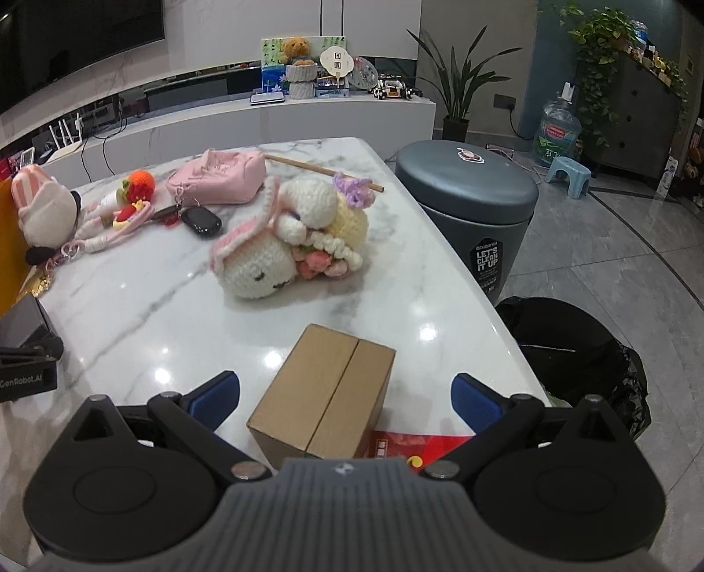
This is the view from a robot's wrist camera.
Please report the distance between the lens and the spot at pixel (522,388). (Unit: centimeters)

around 19.6 centimetres

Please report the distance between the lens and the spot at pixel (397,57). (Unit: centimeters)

around 131.1 centimetres

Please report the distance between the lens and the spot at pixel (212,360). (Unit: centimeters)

around 20.4 centimetres

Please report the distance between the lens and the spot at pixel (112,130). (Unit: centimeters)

around 112.3 centimetres

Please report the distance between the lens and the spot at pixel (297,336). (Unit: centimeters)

around 22.2 centimetres

